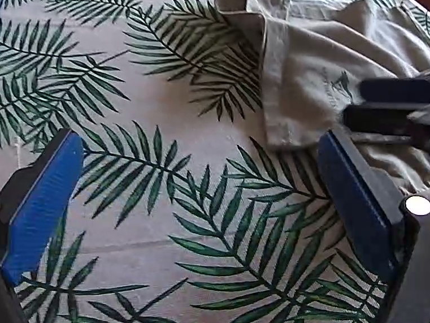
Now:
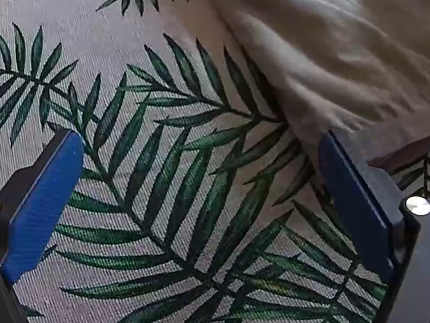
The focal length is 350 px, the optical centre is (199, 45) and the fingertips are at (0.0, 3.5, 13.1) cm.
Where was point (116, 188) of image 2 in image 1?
[227, 241]
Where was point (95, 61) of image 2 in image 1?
[203, 156]
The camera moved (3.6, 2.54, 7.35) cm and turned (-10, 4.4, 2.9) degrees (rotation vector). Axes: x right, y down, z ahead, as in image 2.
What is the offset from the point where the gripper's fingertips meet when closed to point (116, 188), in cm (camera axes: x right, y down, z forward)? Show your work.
In image 1: (227, 241)
Lens distortion: too large to triangulate
Estimated depth ≈ 11.6 cm
Right of the camera ≈ -3.0 cm
Down from the camera ≈ 5.1 cm
From the fingertips = (right, down, depth) - fingertips = (-3.0, 5.1, 11.6) - (0.0, 3.5, 13.1) = (-3.0, 1.6, -1.5) cm
Is that point where the fingertips would close? maybe
